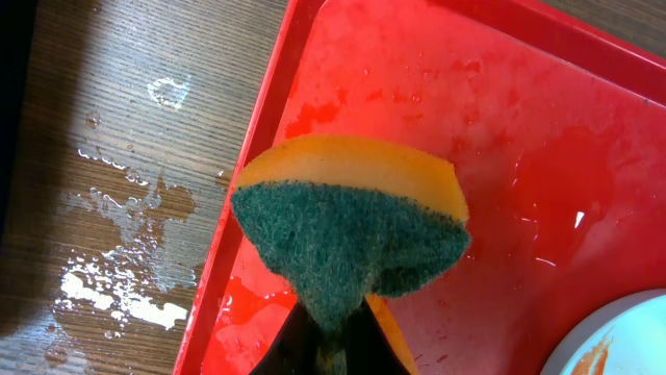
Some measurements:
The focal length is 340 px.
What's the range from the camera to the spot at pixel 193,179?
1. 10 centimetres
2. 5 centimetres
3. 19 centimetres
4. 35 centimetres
3. 19 centimetres
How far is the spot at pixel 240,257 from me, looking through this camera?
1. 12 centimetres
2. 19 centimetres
2. 19 centimetres
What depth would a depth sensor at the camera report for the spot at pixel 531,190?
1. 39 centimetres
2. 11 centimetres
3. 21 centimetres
3. 21 centimetres
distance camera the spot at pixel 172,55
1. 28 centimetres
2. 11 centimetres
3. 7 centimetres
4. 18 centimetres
4. 18 centimetres
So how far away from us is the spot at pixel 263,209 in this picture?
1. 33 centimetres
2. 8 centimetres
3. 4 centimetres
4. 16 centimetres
2. 8 centimetres
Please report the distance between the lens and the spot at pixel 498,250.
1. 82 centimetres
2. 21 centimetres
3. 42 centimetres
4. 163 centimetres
2. 21 centimetres
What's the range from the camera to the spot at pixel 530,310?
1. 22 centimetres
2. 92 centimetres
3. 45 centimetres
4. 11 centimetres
1. 22 centimetres
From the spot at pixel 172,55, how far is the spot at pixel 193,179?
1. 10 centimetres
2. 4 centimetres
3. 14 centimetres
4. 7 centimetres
4. 7 centimetres
